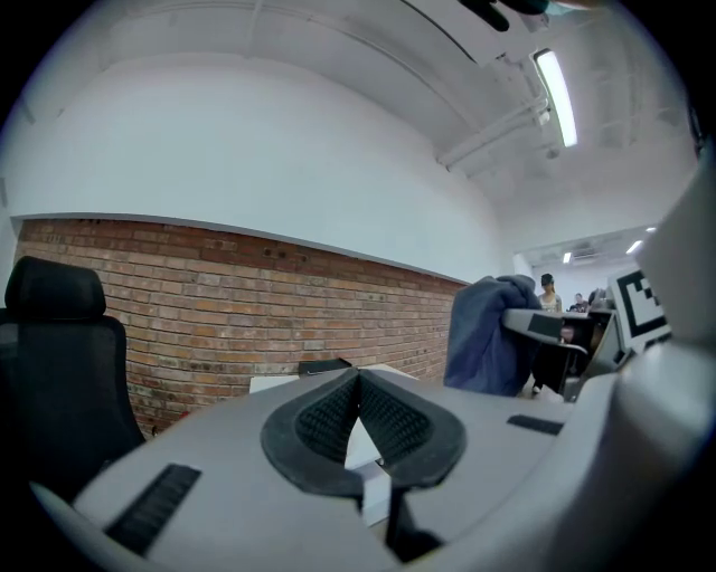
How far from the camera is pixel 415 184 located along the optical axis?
1.274m

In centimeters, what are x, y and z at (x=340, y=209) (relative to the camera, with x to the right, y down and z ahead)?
(-9.4, -42.3, 87.5)

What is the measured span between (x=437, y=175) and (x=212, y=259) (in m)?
2.066

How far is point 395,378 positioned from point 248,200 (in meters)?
0.868

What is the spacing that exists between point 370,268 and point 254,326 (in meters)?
0.769

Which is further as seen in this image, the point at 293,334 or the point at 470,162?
the point at 470,162

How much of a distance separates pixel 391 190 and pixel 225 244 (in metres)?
1.088

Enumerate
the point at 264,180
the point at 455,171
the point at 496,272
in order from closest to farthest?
1. the point at 264,180
2. the point at 455,171
3. the point at 496,272

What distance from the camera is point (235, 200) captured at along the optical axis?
604mm

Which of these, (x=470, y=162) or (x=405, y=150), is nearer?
(x=405, y=150)

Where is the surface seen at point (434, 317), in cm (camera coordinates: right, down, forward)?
(69.6, 28.8, 143.7)

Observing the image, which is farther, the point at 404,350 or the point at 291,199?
the point at 404,350

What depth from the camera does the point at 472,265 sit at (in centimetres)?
168.3

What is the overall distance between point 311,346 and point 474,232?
7.278ft

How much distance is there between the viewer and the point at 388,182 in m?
1.098

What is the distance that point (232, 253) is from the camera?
27.81 inches

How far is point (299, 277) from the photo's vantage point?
87.1cm

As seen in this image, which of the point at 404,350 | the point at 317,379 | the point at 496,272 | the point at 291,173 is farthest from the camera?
the point at 496,272

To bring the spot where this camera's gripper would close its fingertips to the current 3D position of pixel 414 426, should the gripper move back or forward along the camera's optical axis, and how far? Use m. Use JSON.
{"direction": "back", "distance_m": 0.052}

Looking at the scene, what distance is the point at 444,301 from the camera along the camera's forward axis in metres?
1.547

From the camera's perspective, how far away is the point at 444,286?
5.147 feet

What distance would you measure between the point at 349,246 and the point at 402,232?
0.443 meters

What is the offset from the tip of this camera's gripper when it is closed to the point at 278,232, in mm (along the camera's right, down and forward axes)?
(-366, -294, 589)

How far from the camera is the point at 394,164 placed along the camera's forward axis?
1163 millimetres

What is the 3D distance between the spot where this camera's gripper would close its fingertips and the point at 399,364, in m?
1.232

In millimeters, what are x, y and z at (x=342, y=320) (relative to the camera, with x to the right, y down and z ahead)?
(-88, 200, 976)

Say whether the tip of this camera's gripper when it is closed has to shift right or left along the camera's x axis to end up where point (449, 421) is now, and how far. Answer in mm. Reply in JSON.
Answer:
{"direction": "right", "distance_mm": 26}
